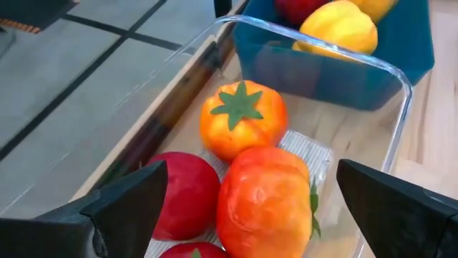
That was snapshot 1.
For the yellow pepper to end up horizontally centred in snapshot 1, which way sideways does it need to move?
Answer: left
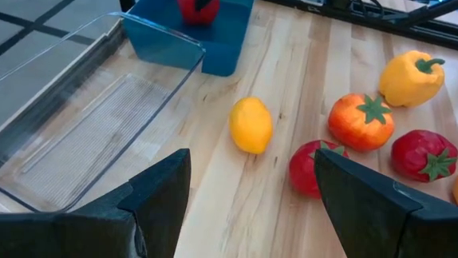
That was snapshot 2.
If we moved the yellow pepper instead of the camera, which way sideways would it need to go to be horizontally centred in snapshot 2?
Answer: left
